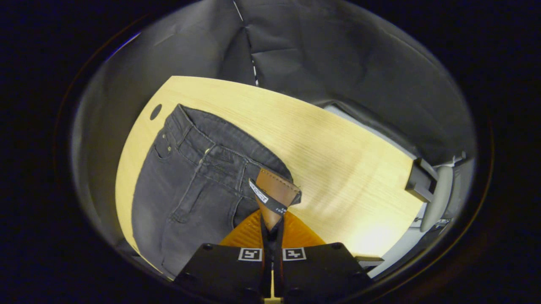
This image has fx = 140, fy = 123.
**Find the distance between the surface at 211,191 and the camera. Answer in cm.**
14.6 centimetres

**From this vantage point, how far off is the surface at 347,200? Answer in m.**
0.129 metres

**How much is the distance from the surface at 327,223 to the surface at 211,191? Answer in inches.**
5.5 inches

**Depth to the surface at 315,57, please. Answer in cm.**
56.8 centimetres

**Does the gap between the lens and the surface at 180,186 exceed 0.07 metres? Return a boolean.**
True

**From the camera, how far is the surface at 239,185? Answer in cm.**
14.4 centimetres

